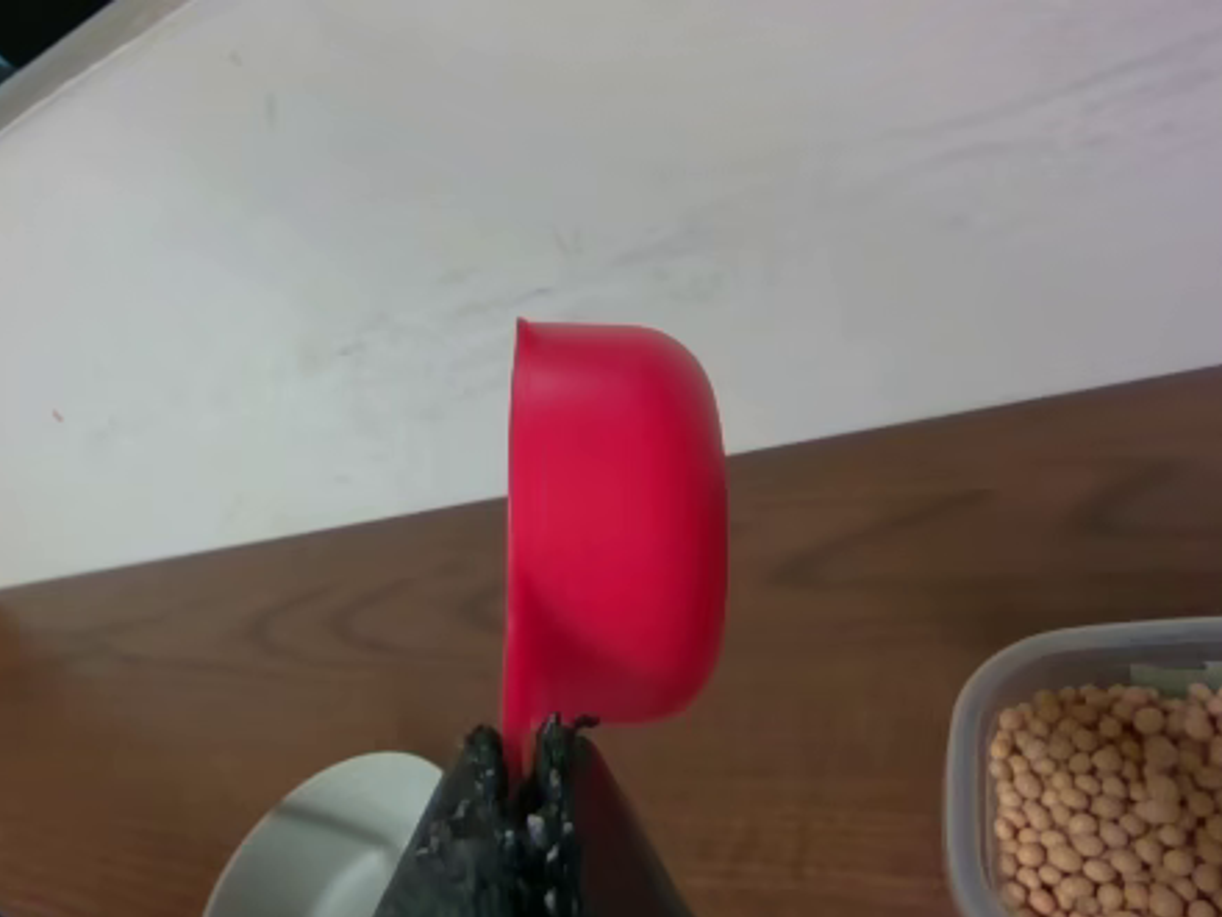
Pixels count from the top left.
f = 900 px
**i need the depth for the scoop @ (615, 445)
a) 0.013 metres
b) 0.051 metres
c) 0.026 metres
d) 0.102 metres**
d) 0.102 metres

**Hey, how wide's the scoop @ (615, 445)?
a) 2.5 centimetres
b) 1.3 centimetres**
a) 2.5 centimetres

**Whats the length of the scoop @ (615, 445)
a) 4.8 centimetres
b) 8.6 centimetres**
a) 4.8 centimetres

